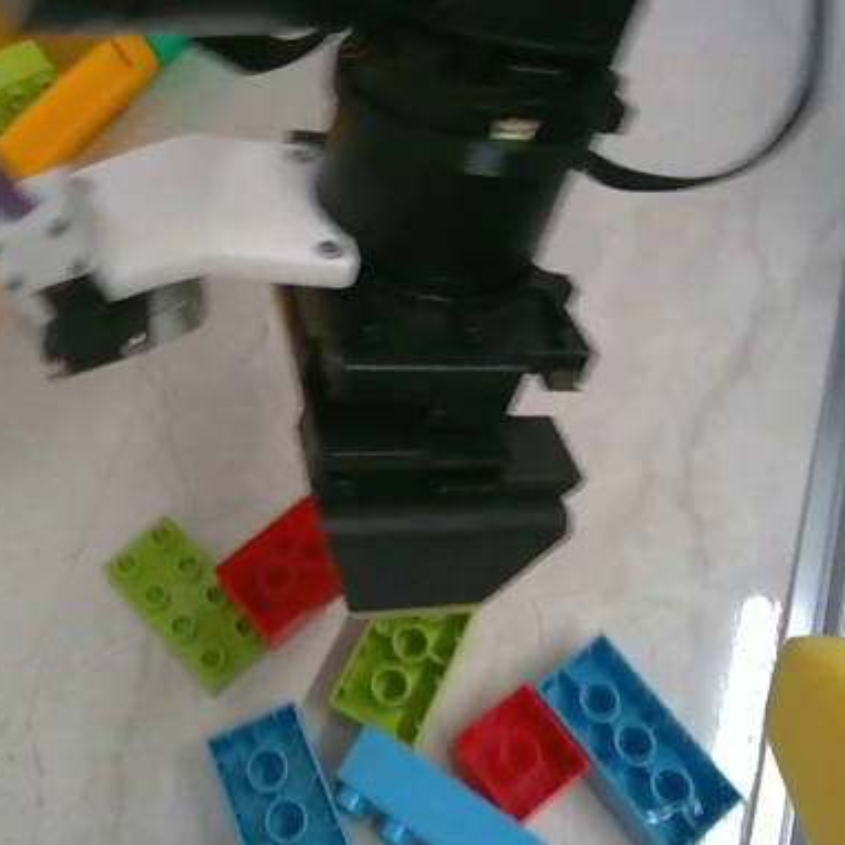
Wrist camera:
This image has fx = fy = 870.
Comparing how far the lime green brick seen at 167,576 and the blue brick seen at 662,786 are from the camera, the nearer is the blue brick.
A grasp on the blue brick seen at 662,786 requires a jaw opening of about 3.4 centimeters.
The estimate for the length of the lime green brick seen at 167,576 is 6.3 centimeters.
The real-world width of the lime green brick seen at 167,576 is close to 2.7 centimeters.
